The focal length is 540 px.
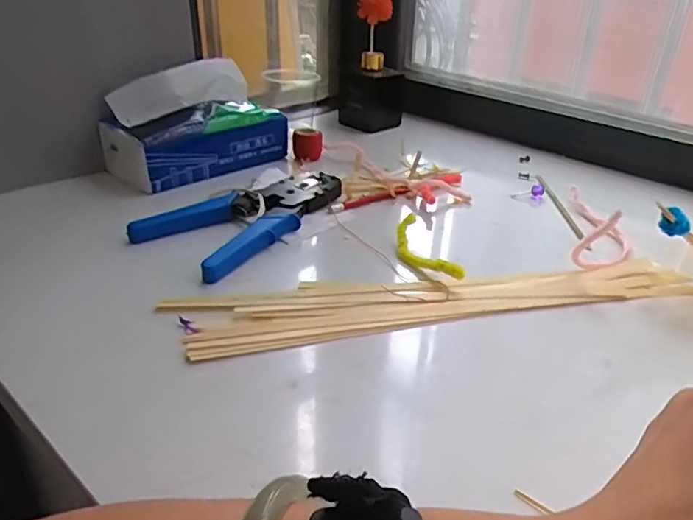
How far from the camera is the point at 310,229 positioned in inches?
19.42

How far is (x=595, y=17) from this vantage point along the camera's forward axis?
2.442 feet

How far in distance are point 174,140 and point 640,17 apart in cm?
62.4

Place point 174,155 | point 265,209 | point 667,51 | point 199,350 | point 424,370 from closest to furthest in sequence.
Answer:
1. point 199,350
2. point 265,209
3. point 174,155
4. point 667,51
5. point 424,370

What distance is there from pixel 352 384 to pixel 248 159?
86.5 centimetres

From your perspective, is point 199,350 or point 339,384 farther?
point 339,384

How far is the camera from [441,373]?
48.72 inches

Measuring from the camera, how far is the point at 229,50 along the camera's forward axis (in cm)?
84.0

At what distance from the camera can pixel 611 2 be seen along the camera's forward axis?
0.72 metres

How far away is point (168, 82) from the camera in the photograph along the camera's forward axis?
1.811ft

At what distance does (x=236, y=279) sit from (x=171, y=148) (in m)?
0.20

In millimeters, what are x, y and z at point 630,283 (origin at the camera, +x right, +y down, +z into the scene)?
(228, 19, 419)

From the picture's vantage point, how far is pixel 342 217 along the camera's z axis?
51.7 centimetres

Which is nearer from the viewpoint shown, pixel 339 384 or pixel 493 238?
pixel 493 238

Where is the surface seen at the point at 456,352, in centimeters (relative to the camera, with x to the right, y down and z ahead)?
(25.0, 20.9, 121.1)

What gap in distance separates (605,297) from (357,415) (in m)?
1.05

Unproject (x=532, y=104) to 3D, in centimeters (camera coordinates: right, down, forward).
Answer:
(26.2, -21.8, 74.4)

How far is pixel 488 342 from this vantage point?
1183 mm

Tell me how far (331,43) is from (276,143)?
363 mm

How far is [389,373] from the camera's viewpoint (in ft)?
4.43

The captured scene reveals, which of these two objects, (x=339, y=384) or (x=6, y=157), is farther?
(x=339, y=384)

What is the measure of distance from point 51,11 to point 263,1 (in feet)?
1.32

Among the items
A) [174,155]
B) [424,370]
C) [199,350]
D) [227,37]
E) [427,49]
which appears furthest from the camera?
[424,370]
